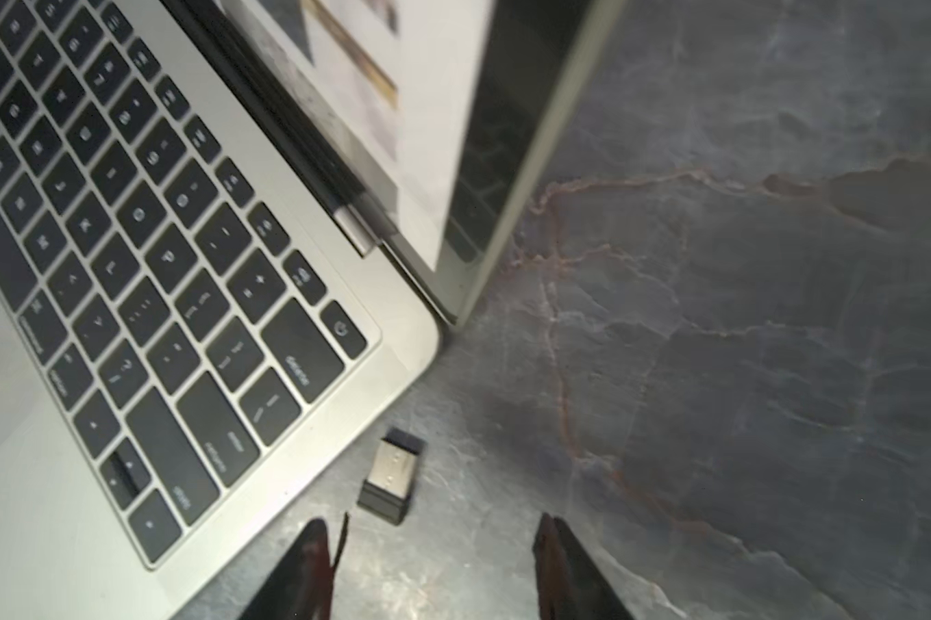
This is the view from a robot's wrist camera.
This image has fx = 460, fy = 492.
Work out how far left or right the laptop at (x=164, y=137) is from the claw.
Left by 0.091 m.
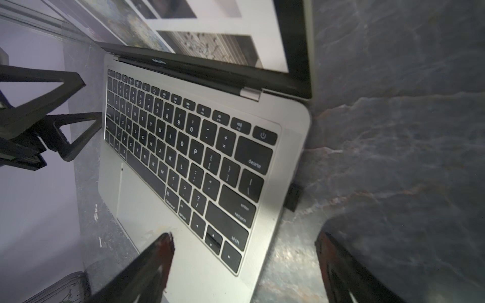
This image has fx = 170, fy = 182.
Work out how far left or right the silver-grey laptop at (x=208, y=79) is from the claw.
Left by 0.030 m.
